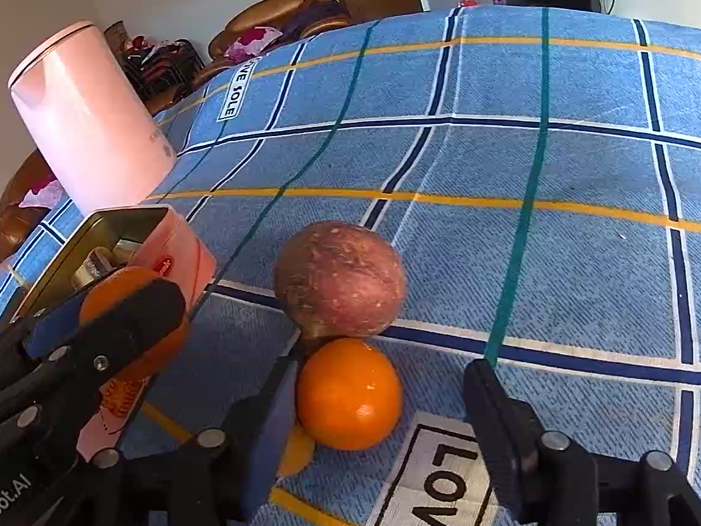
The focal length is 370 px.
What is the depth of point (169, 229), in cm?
17.6
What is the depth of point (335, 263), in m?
0.125
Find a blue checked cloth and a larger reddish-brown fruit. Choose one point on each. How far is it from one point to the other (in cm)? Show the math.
Blue checked cloth: pixel (687, 275), depth ≈ 12.0 cm
Larger reddish-brown fruit: pixel (340, 280), depth ≈ 12.3 cm
Offset across the image ≈ 14.5 cm
Depth offset = 12.3 - 12.0 = 0.3 cm
Total distance = √(offset across the image² + depth offset²) = √(14.5² + 0.3²) = 14.5 cm
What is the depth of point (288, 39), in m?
2.726
